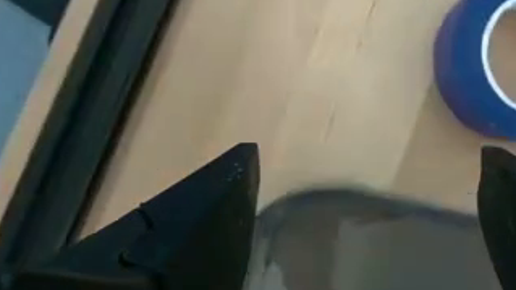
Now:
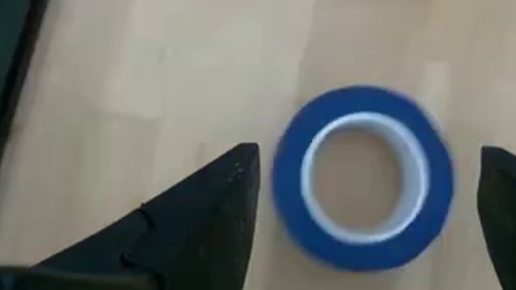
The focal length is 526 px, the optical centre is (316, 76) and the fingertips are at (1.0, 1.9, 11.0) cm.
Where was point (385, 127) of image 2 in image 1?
out of view
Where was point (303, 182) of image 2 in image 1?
[483, 50]
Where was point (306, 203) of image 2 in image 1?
[485, 71]
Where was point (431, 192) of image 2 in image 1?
out of view
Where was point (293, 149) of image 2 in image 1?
[475, 17]
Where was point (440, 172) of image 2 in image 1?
out of view
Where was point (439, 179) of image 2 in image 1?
out of view
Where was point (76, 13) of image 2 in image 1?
out of view
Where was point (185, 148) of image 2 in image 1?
out of view
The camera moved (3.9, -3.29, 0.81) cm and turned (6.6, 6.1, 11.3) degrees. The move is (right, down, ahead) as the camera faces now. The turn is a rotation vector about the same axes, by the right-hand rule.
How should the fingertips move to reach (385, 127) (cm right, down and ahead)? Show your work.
Match in image 1: out of view, so can't triangulate
Depth ≈ 17.4 cm
Right of the camera = (x − centre x) × depth ÷ focal length = (385 − 316) × 17.4 ÷ 526 = 2.3 cm
Down from the camera = (y − centre y) × depth ÷ focal length = (127 − 76) × 17.4 ÷ 526 = 1.7 cm
Offset = (right, down, depth) − fingertips = (2.3, 1.7, 17.4) − (1.0, 1.9, 11.0) = (1.3, -0.2, 6.4) cm
Is that point where the fingertips would close? no
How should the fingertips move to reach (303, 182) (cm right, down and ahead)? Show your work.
Match in image 1: (483, 50)
Lens distortion: small
Without the rotation = (483, 50) rotated by (-6.6, -6.1, -11.3) degrees = (421, 84)
Disparity in x = 421 − 303 = 118 px
Pixels from centre = 421 − 316 = 105 px
Depth = (focal length × move right − pixels from centre × move ahead) ÷ disparity = (526 × 3.9 − 105 × 0.81) ÷ 118 = (2051.4 − 85.05) ÷ 118 = 1966.35 ÷ 118 = 16.7 cm
Right of the camera = (x − centre x) × depth ÷ focal length = (303 − 316) × 16.7 ÷ 526 = -0.4 cm
Down from the camera = (y − centre y) × depth ÷ focal length = (182 − 76) × 16.7 ÷ 526 = 3.4 cm
Offset = (right, down, depth) − fingertips = (-0.4, 3.4, 16.7) − (1.0, 1.9, 11.0) = (-1.4, 1.5, 5.7) cm
Is that point where the fingertips would close? no
